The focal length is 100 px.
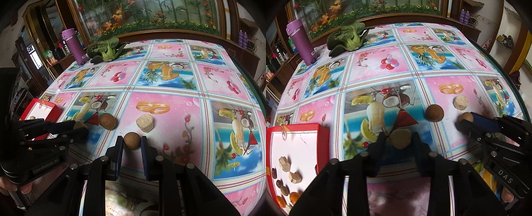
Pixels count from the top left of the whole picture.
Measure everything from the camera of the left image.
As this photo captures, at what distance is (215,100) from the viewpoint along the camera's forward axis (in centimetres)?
13.2

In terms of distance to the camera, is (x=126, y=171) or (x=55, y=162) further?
(x=126, y=171)

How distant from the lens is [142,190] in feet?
0.29

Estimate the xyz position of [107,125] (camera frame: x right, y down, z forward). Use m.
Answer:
(-0.033, 0.018, 0.135)

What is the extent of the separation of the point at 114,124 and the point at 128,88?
0.09 m

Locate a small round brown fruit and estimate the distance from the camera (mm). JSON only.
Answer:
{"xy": [132, 141], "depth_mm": 110}

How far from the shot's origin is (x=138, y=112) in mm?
155

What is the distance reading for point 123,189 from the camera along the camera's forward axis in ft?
0.30

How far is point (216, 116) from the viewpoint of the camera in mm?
115

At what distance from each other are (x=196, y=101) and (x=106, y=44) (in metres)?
0.32

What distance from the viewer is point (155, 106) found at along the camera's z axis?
15.5 cm

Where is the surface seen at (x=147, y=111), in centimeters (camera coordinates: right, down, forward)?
(2.3, -0.1, 15.3)

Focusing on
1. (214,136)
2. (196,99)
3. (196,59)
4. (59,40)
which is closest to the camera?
(214,136)

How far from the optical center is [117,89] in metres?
0.21

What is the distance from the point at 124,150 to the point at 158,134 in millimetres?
48

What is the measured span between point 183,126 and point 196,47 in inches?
13.34

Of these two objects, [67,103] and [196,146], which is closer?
[196,146]

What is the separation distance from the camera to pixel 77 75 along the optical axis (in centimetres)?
33.4
